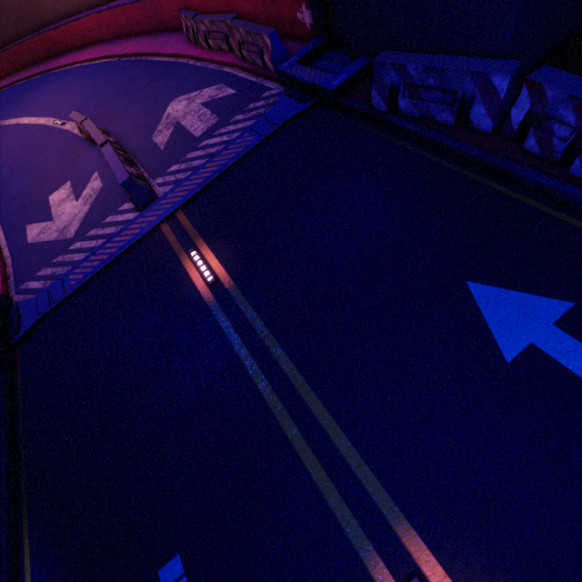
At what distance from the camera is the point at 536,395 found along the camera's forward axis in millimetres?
3375

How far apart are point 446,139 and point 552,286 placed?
3113mm

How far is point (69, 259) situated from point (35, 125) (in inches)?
472

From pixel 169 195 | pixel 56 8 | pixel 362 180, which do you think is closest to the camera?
pixel 362 180

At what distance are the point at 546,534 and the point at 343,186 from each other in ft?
18.3

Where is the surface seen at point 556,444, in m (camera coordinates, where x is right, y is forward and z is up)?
(2.86, 3.13, -1.65)

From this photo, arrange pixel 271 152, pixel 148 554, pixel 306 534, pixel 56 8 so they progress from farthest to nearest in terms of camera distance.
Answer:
pixel 56 8, pixel 271 152, pixel 148 554, pixel 306 534

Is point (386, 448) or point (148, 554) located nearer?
point (386, 448)

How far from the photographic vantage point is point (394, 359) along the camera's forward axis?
4.06 m

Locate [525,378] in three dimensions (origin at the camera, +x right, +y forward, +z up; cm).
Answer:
(280, 348, -105)

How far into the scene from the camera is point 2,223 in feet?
34.6

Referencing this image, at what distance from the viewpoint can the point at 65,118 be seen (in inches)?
533

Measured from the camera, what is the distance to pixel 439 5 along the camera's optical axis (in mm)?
5008

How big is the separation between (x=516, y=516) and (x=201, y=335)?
15.9ft

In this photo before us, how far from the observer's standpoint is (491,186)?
477cm

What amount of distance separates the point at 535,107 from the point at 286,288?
4.61 m

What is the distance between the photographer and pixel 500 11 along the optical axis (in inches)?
173

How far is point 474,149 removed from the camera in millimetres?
4977

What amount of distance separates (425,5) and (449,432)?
7013 millimetres

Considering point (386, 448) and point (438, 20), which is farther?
point (438, 20)

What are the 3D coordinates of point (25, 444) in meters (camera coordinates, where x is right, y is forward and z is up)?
(-5.07, 5.55, -2.92)

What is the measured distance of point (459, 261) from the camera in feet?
14.4

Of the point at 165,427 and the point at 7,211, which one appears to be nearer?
the point at 165,427
